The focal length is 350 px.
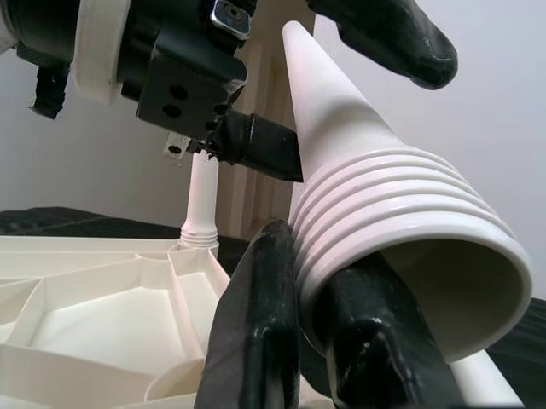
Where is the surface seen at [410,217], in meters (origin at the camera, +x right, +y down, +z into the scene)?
(0.024, 0.003, 0.059)

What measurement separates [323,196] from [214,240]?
410 millimetres

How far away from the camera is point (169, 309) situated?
0.367 m

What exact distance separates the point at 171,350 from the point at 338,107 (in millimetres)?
252

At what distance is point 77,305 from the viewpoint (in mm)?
355

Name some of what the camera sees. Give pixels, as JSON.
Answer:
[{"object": "white table leg", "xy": [340, 161]}]

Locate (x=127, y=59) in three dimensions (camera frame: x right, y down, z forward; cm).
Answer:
(-4.1, -4.0, 9.7)

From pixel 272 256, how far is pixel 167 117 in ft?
0.208

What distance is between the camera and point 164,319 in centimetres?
34.6

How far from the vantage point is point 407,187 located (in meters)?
0.064

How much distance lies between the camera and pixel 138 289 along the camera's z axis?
0.411m

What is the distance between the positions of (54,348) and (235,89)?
0.283 metres

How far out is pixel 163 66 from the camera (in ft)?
0.304

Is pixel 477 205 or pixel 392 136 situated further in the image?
pixel 392 136

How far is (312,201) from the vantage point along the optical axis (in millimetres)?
77

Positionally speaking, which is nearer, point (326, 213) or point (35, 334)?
point (326, 213)

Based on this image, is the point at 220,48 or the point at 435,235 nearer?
the point at 435,235

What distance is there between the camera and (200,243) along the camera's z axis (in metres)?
0.450
